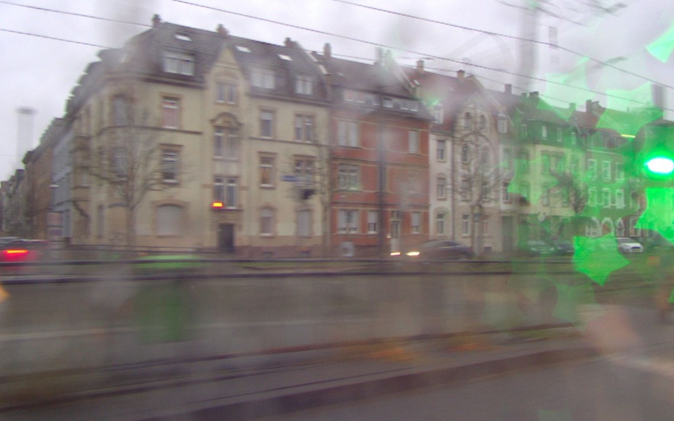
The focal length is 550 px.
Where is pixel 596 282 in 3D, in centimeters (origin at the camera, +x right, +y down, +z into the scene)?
(744, 199, 1635)

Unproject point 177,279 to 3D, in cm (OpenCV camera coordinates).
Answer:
(-139, 57, 465)

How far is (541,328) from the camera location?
299 inches

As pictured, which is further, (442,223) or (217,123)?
(442,223)

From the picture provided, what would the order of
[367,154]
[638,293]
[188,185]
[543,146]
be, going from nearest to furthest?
1. [638,293]
2. [188,185]
3. [367,154]
4. [543,146]

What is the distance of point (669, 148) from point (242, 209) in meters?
33.0

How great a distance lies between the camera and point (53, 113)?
58473 millimetres

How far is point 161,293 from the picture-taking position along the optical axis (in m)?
4.58

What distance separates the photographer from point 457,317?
21.2 feet

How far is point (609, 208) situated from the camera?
6811 centimetres

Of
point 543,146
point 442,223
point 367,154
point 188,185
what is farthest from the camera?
point 543,146

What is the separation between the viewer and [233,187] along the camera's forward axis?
39718 mm

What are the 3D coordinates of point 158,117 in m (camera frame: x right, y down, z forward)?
(-12.27, -6.11, 36.77)

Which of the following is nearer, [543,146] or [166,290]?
[166,290]

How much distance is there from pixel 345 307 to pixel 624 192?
73067 mm

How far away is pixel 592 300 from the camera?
38.8 feet

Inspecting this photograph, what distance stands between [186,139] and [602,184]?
5115cm

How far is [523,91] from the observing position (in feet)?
26.8

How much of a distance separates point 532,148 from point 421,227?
17.5 m

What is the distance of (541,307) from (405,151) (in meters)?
42.5

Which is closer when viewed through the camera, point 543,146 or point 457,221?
point 457,221

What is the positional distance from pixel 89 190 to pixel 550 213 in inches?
1841

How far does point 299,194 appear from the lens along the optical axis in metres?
19.3
